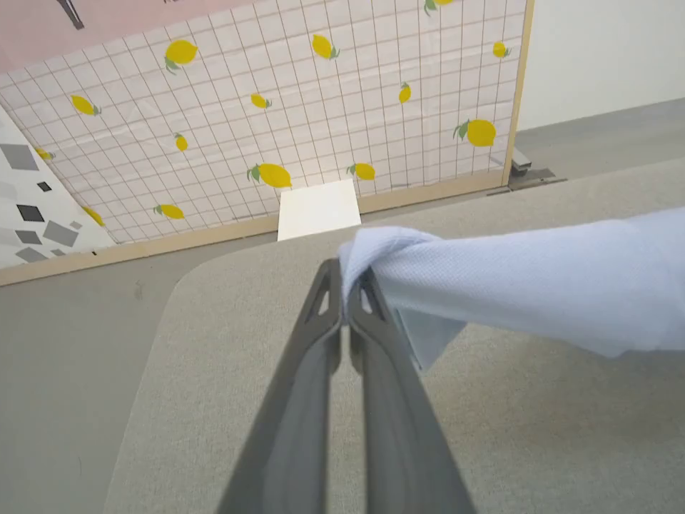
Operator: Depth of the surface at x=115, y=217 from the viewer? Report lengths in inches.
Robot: approx. 40.4 in
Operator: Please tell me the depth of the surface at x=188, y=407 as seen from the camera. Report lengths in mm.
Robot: approx. 382 mm
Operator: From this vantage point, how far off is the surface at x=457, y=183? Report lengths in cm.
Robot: approx. 108.1 cm
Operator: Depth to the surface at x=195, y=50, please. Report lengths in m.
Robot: approx. 0.738 m
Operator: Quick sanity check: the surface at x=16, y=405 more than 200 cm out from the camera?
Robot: no
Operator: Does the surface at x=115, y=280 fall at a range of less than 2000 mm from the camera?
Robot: yes
